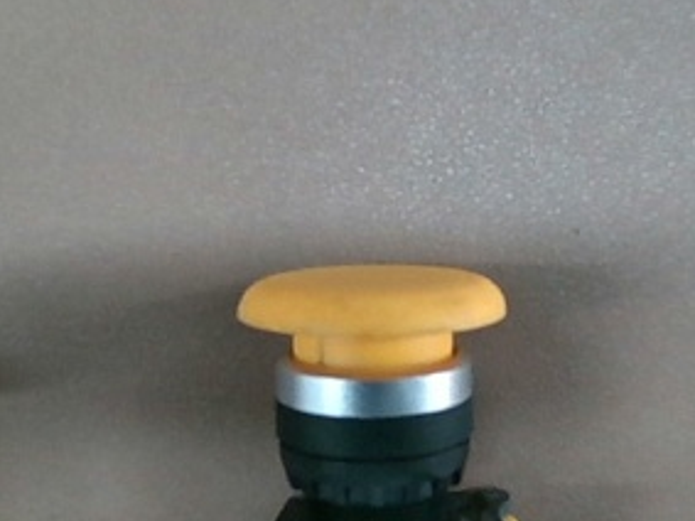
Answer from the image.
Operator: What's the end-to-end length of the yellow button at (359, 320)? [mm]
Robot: about 39 millimeters
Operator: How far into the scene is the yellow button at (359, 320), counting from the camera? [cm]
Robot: about 14.1 centimeters
